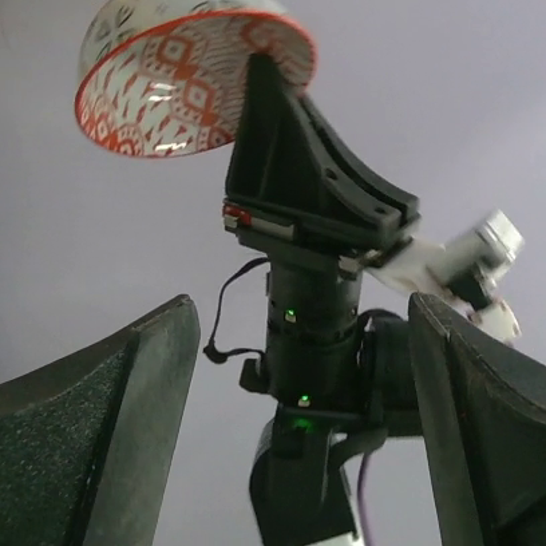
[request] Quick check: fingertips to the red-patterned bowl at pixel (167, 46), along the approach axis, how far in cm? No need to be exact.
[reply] 16cm
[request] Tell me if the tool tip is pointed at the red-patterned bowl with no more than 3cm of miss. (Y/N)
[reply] N
